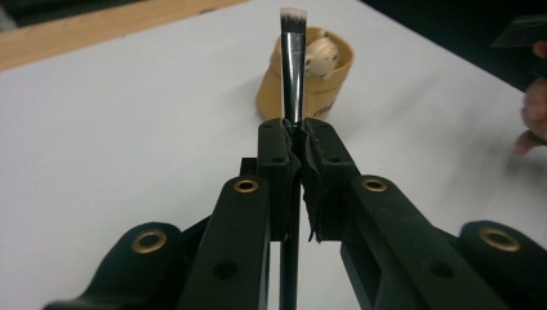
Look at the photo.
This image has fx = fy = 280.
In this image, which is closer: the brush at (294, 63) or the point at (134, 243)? the point at (134, 243)
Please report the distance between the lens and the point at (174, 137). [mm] ~264 mm
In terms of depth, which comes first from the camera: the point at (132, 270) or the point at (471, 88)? the point at (132, 270)
